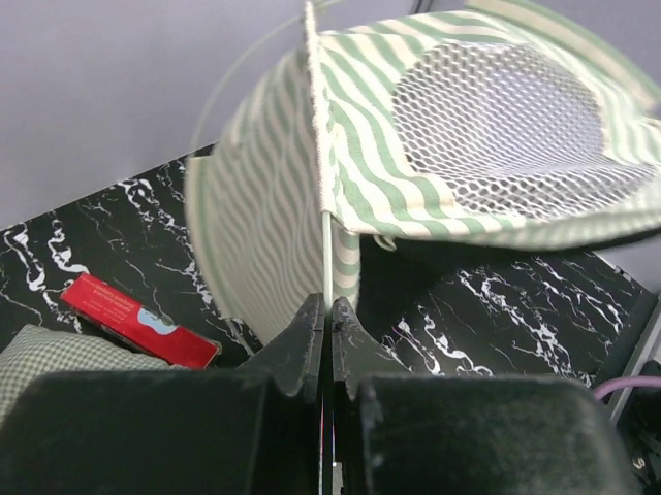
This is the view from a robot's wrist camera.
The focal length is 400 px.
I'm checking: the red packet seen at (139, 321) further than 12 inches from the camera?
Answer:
yes
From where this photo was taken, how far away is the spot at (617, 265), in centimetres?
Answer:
The depth is 79.9 centimetres.
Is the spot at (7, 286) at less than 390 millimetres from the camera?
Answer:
no
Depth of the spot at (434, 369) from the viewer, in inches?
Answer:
About 22.1 inches from the camera.
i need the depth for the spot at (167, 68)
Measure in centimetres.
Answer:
53.5 centimetres, roughly.
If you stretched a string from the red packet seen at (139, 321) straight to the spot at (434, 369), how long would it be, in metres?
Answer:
approx 0.386 metres
